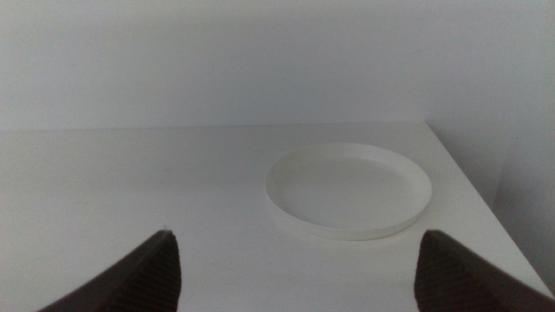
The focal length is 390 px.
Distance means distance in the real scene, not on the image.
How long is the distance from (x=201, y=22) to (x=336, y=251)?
1.275 ft

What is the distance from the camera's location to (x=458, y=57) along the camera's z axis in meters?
0.590

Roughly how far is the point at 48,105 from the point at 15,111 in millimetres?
61

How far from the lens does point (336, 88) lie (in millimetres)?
621

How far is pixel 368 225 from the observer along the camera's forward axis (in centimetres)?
40.6

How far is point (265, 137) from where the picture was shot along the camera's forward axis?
2.000ft

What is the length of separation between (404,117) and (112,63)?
0.471m

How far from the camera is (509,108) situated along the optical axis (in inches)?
24.65

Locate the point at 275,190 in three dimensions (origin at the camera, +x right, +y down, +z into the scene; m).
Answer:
(-0.003, 0.041, 0.459)

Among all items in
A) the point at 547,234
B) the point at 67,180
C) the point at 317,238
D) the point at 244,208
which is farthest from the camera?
the point at 547,234

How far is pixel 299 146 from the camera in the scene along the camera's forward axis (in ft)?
1.887

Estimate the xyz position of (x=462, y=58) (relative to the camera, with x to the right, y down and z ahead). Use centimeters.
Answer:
(27.7, -14.5, 59.0)

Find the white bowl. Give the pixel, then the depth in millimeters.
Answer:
[349,189], 464 millimeters

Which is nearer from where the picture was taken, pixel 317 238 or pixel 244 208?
pixel 317 238

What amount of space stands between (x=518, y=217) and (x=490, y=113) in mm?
170

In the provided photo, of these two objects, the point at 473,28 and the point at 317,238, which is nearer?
the point at 317,238

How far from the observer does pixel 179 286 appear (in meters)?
0.119

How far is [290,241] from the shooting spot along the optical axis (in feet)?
1.279
